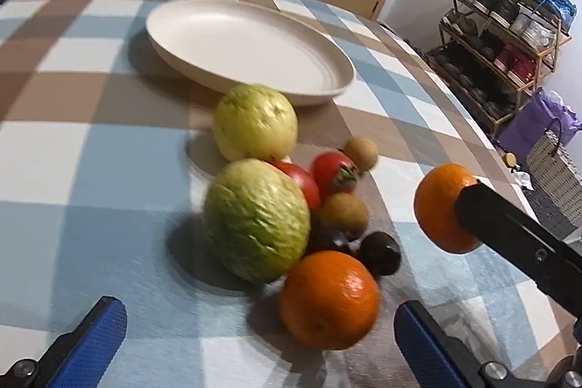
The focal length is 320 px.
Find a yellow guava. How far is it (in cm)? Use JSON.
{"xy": [256, 123], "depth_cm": 20.2}
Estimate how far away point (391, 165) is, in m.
0.312
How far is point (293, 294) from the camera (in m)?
0.155
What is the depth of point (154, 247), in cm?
18.2
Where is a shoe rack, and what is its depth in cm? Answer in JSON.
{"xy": [510, 25], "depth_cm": 129.0}
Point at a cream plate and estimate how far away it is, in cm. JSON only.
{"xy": [247, 49], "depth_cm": 36.5}
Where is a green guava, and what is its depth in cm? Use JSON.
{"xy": [255, 224], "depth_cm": 15.2}
